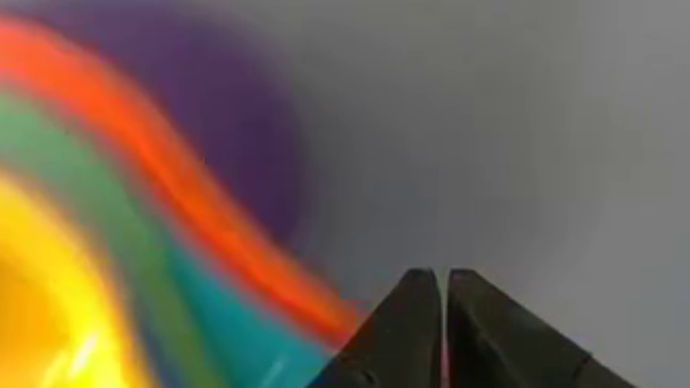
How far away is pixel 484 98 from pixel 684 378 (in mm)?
81

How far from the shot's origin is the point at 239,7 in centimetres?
14.0

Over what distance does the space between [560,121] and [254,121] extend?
0.211 ft

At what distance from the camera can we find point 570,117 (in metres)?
0.136

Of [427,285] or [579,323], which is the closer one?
[427,285]

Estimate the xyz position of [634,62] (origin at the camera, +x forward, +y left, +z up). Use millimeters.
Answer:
(129, -56, 26)

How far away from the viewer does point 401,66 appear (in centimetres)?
13.8

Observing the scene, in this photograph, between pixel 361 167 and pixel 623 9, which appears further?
pixel 361 167

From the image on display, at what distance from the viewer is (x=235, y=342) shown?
12.1cm

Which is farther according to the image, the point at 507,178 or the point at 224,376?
the point at 507,178

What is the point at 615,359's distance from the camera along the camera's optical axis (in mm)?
155

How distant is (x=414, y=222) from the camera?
0.151 metres

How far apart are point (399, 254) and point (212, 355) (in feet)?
0.169

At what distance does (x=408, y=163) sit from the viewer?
146 mm

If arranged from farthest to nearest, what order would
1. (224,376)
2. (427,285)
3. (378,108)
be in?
(378,108)
(224,376)
(427,285)

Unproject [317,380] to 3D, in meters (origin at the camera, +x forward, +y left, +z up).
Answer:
(0.070, 0.003, -0.019)

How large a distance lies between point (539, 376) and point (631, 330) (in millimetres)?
94

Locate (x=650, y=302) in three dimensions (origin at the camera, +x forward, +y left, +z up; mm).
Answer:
(148, -68, -24)

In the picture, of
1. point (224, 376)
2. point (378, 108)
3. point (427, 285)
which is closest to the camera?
point (427, 285)

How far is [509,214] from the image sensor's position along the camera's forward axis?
146 mm

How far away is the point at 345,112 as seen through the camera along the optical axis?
0.144 meters

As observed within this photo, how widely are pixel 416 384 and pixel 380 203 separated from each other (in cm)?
8.4

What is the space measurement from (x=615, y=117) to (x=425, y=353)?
81 millimetres
